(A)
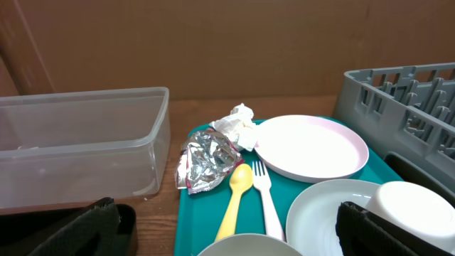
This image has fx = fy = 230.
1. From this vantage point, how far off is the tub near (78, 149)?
25.9 cm
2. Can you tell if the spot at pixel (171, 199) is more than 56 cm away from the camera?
nope
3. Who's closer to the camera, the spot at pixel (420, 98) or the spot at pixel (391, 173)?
the spot at pixel (391, 173)
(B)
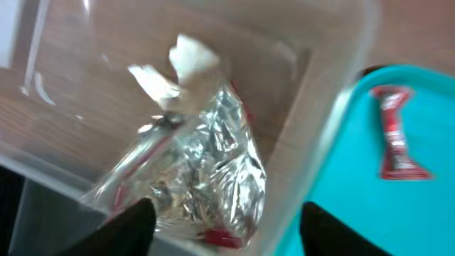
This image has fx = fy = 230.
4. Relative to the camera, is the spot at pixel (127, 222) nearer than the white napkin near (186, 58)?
yep
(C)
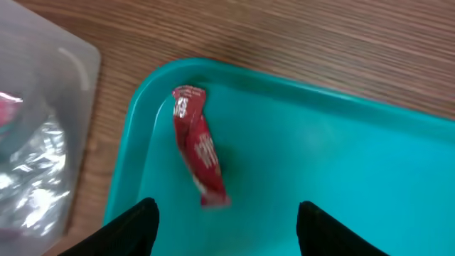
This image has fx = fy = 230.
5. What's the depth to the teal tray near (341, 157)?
16.3 cm
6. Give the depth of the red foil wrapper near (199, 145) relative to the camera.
15.8 cm
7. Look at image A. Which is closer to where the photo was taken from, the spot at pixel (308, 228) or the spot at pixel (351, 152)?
the spot at pixel (308, 228)
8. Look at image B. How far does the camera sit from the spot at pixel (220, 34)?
23.4 cm
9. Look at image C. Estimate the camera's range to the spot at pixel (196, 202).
17.5 cm
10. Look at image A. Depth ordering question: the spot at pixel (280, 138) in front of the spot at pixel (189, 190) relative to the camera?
nope
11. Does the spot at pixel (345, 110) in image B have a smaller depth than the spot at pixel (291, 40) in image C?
nope
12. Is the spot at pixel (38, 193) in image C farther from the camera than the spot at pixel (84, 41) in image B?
nope
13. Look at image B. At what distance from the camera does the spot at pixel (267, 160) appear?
24.1 cm
